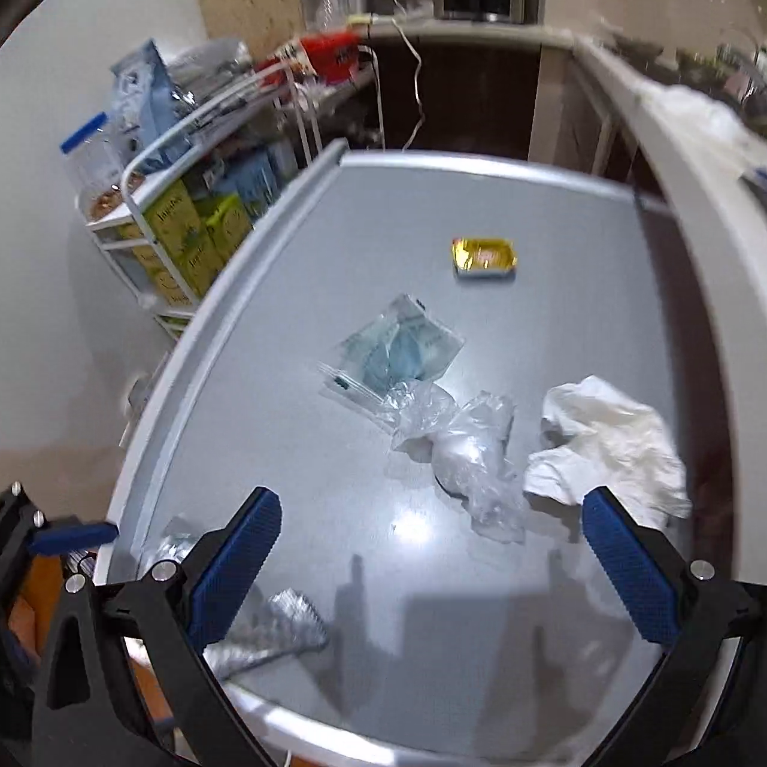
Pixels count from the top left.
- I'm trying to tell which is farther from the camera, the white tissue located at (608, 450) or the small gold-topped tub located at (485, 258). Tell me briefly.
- That's the small gold-topped tub.
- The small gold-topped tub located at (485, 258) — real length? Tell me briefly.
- My estimate is 5.1cm.
